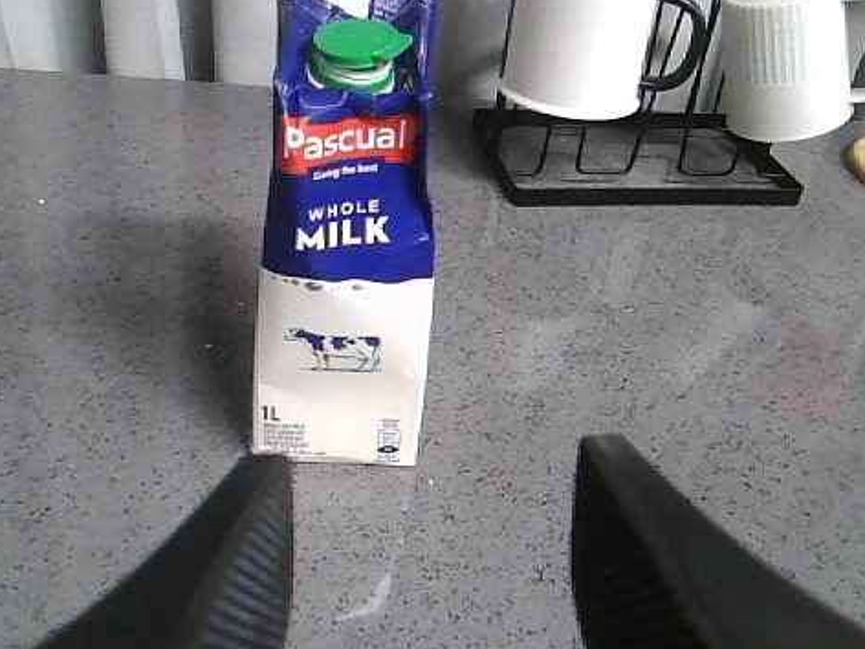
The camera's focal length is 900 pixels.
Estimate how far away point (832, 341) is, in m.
0.535
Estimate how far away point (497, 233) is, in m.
0.590
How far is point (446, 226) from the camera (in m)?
0.591
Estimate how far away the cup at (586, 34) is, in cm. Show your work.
Physical size ~ 12.4 cm
Endpoints: (512, 21), (701, 56)
Size in the image = sqrt((701 - 512)**2 + (56 - 21)**2) = 192 px
Distance from the camera = focal length * physical size / size in the image = 900 * 12.4 / 192 = 58.1 cm
